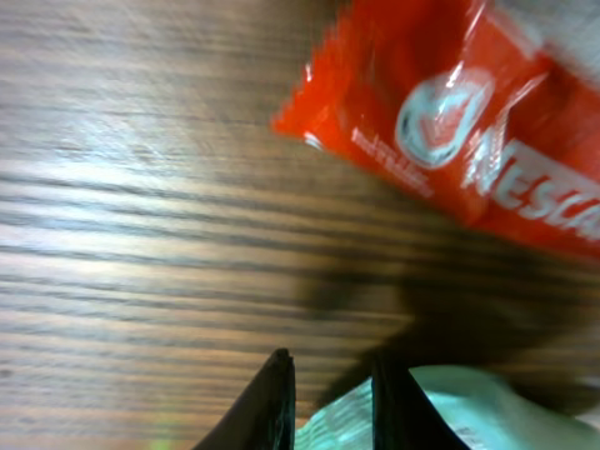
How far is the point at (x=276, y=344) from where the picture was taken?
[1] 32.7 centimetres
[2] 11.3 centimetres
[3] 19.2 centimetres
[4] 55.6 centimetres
2
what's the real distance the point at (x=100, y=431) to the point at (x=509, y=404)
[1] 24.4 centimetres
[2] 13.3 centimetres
2
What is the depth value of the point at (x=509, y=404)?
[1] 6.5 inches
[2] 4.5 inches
2
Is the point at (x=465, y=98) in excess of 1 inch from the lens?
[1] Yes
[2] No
1
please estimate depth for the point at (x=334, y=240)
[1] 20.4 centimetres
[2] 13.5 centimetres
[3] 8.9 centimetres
3
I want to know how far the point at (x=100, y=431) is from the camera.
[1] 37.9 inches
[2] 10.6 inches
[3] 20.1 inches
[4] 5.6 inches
4
